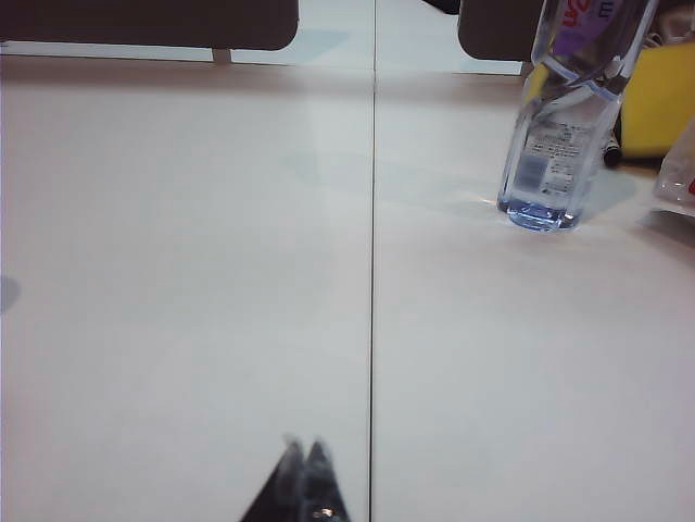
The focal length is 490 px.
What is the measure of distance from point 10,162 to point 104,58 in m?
0.295

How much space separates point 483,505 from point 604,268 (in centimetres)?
20.0

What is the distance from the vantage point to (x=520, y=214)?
37.1cm

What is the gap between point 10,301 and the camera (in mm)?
291

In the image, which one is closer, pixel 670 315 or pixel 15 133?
pixel 670 315

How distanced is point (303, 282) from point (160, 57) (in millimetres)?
497

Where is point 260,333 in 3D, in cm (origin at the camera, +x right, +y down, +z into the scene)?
(-5.3, 4.2, 27.9)

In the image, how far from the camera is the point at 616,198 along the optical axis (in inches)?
16.25

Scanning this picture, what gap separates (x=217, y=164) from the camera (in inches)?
17.10

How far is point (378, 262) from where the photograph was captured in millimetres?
334

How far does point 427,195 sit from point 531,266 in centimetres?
10.9

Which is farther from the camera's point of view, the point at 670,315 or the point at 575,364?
the point at 670,315

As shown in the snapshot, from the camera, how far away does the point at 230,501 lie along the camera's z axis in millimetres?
205

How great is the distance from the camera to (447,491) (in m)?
0.213

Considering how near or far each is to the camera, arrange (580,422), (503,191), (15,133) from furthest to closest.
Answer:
(15,133) > (503,191) > (580,422)

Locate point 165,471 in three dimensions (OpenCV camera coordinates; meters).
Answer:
(-0.081, 0.091, 0.214)

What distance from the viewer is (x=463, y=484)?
0.215 meters

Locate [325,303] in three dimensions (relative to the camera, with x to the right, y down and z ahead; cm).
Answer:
(-1.7, 2.7, 30.0)

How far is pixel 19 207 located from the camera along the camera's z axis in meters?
0.370

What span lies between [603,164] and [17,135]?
547 mm

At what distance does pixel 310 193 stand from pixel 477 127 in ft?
0.716

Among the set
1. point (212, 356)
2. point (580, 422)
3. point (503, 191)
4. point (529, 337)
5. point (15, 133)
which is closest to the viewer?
point (580, 422)

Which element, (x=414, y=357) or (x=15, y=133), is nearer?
(x=414, y=357)
